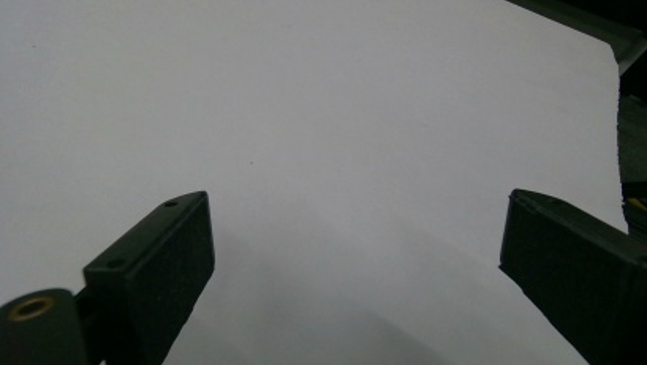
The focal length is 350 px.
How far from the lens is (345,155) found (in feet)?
0.58

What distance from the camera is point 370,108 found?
0.678 feet

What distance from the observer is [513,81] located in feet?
0.86

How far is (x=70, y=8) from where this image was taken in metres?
0.21

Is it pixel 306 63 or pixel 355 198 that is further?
pixel 306 63

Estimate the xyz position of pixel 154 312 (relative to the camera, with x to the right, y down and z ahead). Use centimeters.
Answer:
(-3.3, 2.5, 6.6)

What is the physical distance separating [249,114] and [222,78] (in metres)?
0.03

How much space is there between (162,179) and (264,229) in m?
0.05

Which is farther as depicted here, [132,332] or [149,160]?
[149,160]

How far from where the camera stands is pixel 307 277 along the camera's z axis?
132 millimetres

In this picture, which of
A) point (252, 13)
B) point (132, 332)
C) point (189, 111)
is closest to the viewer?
point (132, 332)

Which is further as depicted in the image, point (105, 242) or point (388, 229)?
point (388, 229)

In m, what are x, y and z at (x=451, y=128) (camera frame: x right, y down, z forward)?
(0.079, -0.033, 0.210)

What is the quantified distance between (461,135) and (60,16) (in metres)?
0.25

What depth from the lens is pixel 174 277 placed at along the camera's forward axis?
74mm

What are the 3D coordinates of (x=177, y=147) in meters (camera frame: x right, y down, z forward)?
(-0.067, -0.016, 0.159)

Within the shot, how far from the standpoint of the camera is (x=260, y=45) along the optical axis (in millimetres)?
226

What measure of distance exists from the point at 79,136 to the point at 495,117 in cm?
23.6

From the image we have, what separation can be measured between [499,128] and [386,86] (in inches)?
3.05

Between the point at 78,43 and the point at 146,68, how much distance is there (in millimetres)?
42

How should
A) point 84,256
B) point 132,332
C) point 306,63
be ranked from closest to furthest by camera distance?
point 132,332, point 84,256, point 306,63

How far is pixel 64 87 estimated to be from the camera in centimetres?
16.8

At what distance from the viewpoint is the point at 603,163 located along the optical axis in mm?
216
